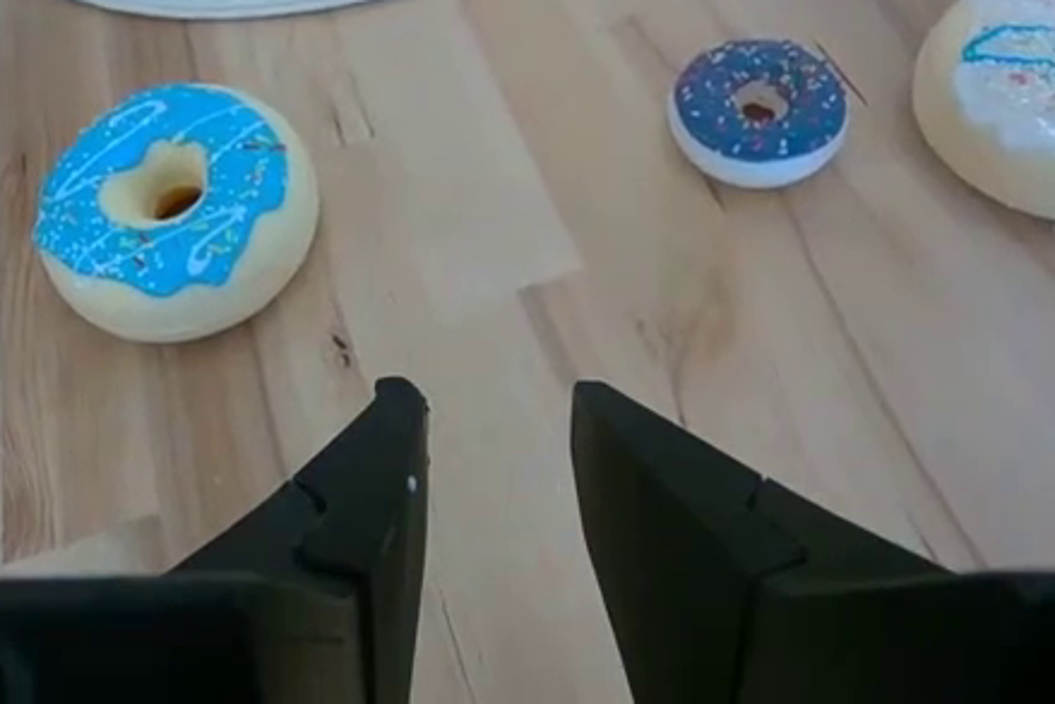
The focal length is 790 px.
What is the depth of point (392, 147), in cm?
25.4
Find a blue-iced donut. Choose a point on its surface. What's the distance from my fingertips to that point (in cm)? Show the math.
Where the fingertips would meet: at (501, 414), depth ≈ 10.9 cm
Blue-iced donut: at (755, 104), depth ≈ 22.6 cm
Ahead = object depth - fingertip depth = 22.6 - 10.9 = 11.7 cm
Right of the fingertips ≈ 8.5 cm
Down from the fingertips ≈ -6.9 cm
Total distance = √(ahead² + right² + down²) = √(11.7² + 8.5² + (-6.9)²) = 16.0 cm
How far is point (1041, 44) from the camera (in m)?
0.203
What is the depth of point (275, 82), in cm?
27.5
